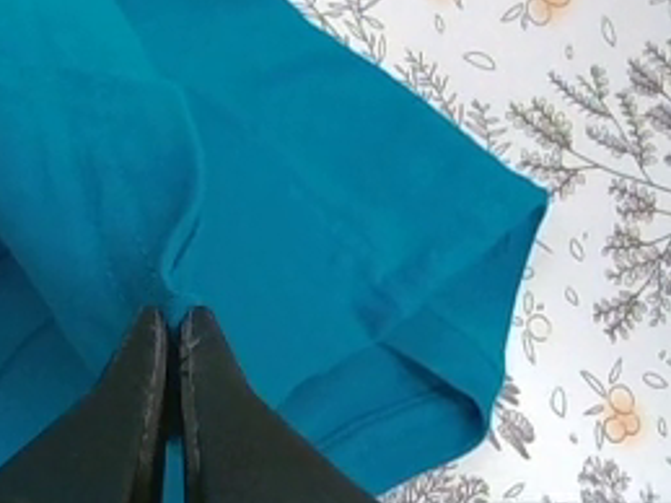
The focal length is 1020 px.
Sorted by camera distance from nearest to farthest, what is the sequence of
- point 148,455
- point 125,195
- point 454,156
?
point 148,455 → point 125,195 → point 454,156

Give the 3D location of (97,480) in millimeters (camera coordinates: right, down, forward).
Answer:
(-20, 19, 83)

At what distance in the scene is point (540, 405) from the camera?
33.5 cm

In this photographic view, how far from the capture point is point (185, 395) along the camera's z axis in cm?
10.9

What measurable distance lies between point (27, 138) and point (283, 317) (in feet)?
0.35

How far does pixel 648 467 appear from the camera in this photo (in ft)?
1.14

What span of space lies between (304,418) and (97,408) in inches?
7.81

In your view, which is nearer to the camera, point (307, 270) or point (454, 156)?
point (307, 270)

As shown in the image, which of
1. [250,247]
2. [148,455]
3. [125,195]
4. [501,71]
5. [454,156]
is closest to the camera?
[148,455]

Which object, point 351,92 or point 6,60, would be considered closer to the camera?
point 6,60

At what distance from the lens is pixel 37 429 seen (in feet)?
0.89

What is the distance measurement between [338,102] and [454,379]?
0.09 meters

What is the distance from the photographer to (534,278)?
1.112ft

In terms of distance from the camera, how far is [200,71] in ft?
0.95

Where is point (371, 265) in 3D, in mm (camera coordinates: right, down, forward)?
(10, 4, 299)

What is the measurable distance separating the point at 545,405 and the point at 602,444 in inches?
0.93

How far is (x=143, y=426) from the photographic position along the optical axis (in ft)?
0.32

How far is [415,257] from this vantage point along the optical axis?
30.2 centimetres

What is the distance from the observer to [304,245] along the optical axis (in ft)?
0.96

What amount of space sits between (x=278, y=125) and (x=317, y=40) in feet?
0.10

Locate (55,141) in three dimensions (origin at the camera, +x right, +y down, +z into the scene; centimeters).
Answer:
(-5.8, -2.3, 20.6)

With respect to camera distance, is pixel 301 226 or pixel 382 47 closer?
pixel 301 226

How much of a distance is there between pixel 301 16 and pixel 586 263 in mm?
124
